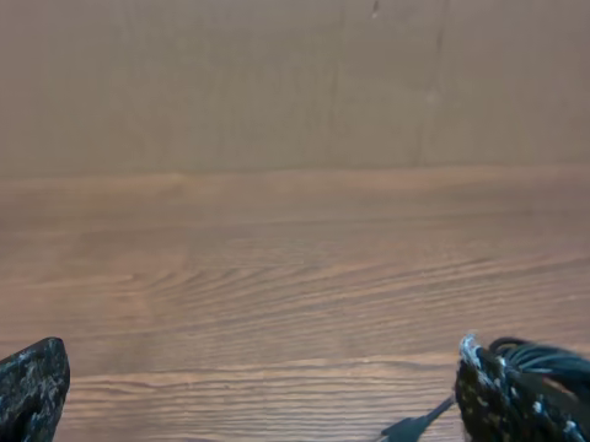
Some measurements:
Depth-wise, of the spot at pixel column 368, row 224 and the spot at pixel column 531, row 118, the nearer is the spot at pixel column 368, row 224.
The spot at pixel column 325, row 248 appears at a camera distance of 44.2 cm.
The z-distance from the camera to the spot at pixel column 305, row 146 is 61.5 cm.
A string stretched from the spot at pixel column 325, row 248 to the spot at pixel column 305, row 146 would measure 22.6 cm.
